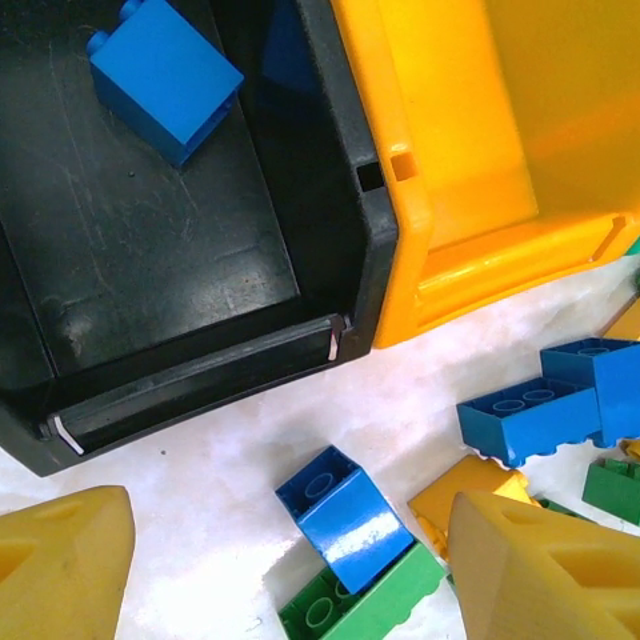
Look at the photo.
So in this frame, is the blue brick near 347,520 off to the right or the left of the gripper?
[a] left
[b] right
[b]

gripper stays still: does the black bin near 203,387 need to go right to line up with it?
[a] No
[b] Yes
[b]

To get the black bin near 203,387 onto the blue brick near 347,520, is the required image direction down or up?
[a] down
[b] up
[a]

